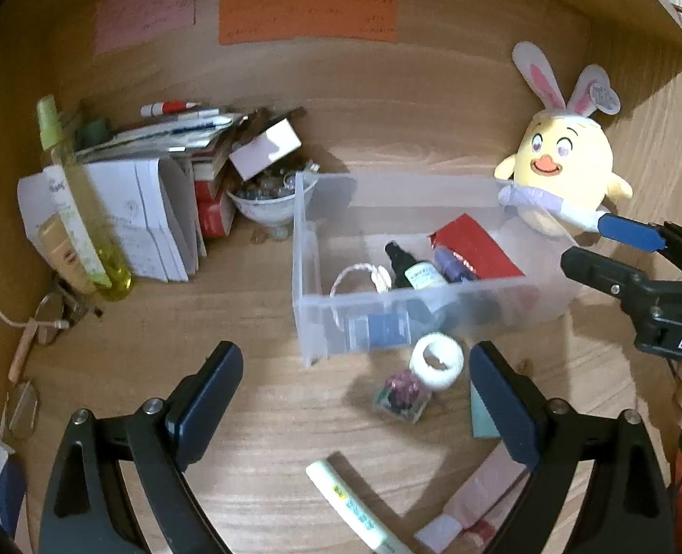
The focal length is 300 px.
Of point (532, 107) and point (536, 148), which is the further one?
point (532, 107)

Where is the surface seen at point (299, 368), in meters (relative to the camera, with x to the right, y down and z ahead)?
(-0.032, 0.070, 0.217)

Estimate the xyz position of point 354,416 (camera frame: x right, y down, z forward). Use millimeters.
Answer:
(9, 97, 191)

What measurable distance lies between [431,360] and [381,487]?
100 millimetres

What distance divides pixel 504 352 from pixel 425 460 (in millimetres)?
119

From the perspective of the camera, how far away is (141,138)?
0.705ft

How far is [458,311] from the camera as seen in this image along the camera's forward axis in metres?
0.20

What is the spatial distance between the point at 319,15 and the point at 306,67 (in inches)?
2.73

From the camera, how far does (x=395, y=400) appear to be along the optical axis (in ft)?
0.60

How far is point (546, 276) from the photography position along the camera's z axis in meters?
0.18

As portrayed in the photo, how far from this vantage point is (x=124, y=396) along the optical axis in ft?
0.60

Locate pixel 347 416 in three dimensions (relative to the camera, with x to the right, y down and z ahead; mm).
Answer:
(4, 97, 191)

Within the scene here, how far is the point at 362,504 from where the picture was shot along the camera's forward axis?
0.445 feet

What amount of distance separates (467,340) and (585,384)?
0.13 metres

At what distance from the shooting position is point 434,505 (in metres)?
0.14

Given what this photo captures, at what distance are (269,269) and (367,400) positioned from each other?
0.530 ft

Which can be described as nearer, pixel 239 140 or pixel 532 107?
pixel 239 140

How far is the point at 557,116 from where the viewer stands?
10.20 inches

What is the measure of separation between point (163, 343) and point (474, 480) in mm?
261

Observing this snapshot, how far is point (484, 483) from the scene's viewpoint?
0.14 m

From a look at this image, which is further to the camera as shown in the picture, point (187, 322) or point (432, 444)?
point (187, 322)

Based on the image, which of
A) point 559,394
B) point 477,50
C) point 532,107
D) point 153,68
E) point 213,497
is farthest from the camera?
point 532,107

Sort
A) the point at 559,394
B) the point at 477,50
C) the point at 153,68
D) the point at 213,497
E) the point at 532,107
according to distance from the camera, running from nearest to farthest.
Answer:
the point at 213,497 → the point at 559,394 → the point at 153,68 → the point at 477,50 → the point at 532,107
